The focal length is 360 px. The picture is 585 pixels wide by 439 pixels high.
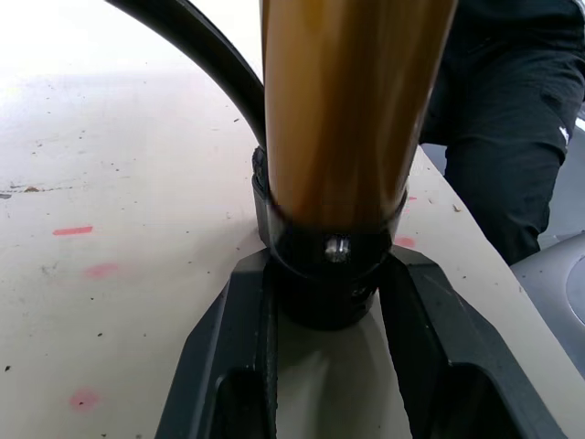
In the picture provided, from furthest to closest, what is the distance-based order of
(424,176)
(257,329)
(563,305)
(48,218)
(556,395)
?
(563,305) → (424,176) → (48,218) → (556,395) → (257,329)

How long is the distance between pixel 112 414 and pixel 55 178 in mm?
85

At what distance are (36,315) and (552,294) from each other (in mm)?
255

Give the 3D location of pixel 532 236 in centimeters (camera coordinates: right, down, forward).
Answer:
(31.5, 2.1, 45.9)

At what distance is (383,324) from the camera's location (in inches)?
3.79

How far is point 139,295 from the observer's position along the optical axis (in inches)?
3.78

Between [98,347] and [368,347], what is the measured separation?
67 mm

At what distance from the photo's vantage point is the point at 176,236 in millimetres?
110

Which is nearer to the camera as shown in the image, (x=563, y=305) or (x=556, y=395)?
(x=556, y=395)

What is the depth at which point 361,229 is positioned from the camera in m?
0.069

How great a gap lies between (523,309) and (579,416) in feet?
0.093

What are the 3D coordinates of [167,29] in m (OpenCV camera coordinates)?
(-0.022, -0.034, 0.064)

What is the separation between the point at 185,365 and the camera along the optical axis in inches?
2.41

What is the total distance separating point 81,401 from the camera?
7.8 centimetres

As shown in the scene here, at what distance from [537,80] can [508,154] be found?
0.141 meters

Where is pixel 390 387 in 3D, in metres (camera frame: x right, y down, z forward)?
(0.024, 0.040, 0.085)

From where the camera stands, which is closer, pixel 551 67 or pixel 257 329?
pixel 257 329

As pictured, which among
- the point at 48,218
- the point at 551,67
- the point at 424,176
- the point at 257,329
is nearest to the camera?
the point at 257,329

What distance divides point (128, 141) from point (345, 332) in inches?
4.25

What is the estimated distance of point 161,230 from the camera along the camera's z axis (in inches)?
4.37

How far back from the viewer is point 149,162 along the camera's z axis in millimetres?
132

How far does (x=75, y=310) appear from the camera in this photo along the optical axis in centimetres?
9.2

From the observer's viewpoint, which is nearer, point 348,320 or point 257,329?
point 257,329
